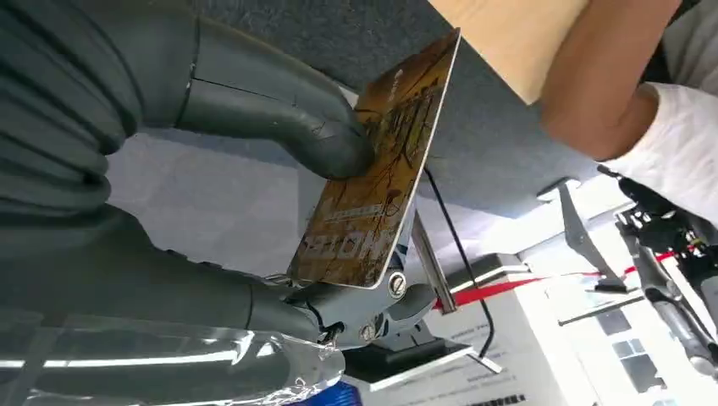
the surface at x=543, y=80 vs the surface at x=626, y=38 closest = surface at x=626, y=38
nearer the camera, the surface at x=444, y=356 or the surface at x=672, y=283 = surface at x=444, y=356
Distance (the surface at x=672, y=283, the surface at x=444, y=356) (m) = 1.18
